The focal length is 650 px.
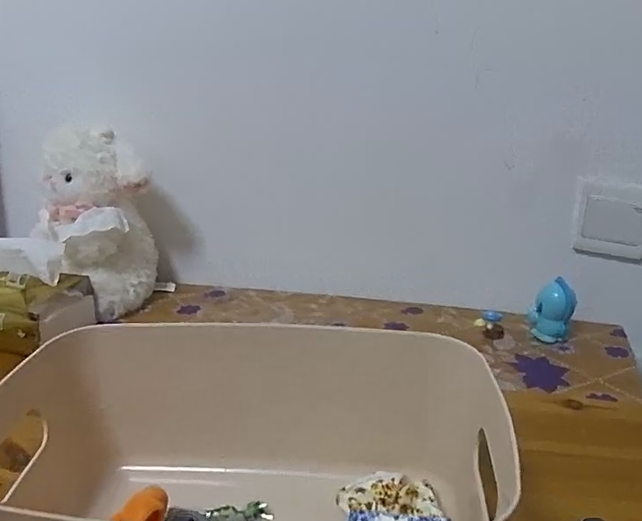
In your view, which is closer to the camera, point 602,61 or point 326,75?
point 602,61

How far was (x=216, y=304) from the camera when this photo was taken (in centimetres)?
79.5

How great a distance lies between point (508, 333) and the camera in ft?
2.332

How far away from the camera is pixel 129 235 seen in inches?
30.14

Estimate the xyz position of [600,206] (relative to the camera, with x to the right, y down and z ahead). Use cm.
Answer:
(31.7, -7.0, 70.2)

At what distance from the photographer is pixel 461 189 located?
29.14 inches

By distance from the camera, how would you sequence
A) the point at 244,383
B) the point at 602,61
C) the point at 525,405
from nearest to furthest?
1. the point at 244,383
2. the point at 525,405
3. the point at 602,61

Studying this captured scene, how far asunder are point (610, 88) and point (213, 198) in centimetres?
48.8

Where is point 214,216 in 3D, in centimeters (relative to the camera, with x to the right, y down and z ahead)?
(-13.5, -5.7, 82.3)

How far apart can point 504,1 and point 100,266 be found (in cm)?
54.0

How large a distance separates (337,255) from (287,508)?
41.7 centimetres

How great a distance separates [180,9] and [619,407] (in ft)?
2.165

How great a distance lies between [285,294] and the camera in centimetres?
82.1

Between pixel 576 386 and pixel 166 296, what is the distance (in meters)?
0.506

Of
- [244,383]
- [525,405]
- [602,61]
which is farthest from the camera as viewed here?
[602,61]

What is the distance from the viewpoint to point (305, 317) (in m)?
0.750

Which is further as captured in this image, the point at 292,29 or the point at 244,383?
the point at 292,29

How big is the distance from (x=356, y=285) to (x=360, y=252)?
0.043 metres

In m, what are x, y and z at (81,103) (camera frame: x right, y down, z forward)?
(-0.317, -0.215, 0.812)

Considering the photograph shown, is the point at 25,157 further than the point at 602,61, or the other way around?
the point at 25,157

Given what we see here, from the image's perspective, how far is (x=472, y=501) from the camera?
37.0 centimetres

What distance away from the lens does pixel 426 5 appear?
0.684m

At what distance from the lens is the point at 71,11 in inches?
30.47
